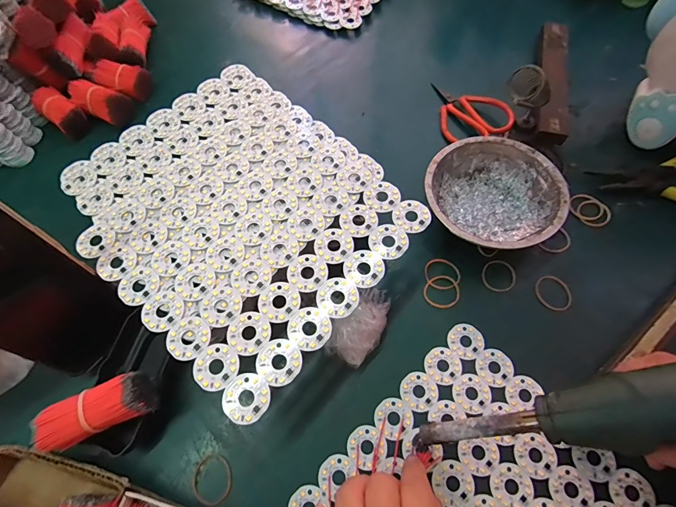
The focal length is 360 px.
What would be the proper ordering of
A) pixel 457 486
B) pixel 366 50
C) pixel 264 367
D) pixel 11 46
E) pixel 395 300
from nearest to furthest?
1. pixel 264 367
2. pixel 457 486
3. pixel 395 300
4. pixel 11 46
5. pixel 366 50

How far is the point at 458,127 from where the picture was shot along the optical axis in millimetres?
441

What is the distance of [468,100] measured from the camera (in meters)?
0.43

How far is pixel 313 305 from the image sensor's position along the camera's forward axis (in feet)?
0.88

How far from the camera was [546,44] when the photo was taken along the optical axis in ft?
1.51

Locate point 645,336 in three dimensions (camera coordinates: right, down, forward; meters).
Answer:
(0.255, 0.069, 0.301)

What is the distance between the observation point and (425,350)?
32.1cm

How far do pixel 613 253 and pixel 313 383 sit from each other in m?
0.31

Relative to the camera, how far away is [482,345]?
12.52 inches

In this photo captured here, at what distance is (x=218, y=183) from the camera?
32.0 centimetres

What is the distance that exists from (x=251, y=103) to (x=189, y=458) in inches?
12.87

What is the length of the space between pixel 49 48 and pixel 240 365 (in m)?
0.45

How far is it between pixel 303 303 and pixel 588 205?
0.31 meters

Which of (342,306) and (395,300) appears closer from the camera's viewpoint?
(342,306)

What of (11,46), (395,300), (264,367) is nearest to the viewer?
(264,367)

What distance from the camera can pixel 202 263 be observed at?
0.29m

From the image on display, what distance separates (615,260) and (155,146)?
1.495 feet

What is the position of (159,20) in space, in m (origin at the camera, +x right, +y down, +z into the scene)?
(-0.266, -0.347, 0.539)

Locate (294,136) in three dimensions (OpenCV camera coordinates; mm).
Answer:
(-41, -110, 343)

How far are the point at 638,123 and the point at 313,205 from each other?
35.3 centimetres

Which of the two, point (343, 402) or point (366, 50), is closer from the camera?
point (343, 402)

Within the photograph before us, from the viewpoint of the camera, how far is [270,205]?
30.9 centimetres

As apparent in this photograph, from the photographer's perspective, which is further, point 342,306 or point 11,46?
point 11,46
